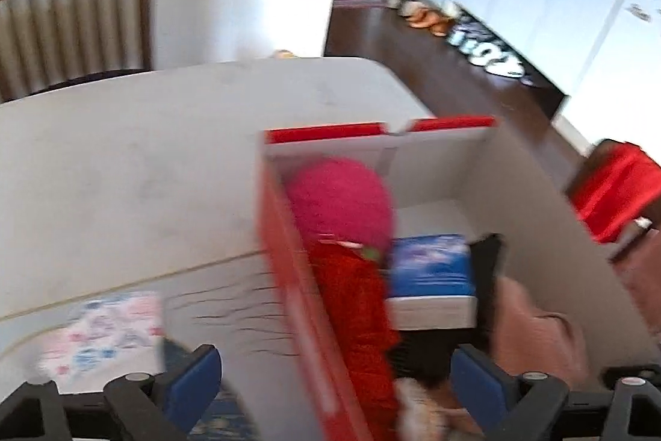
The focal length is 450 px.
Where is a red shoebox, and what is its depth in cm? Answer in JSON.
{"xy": [463, 175], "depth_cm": 42.3}
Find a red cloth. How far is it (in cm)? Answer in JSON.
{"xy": [630, 181], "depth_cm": 55.8}
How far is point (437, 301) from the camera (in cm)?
27.0
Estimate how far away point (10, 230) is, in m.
0.34
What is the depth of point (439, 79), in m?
2.02
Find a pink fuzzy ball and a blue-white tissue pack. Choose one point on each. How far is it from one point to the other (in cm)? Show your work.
Pink fuzzy ball: at (339, 200), depth: about 29.8 cm
Blue-white tissue pack: at (430, 268), depth: about 29.1 cm
Offset across the image: about 7.4 cm
Depth offset = 29.8 - 29.1 = 0.7 cm
Straight-line distance = sqrt(offset across the image^2 + depth offset^2) = sqrt(7.4^2 + 0.7^2) = 7.4 cm
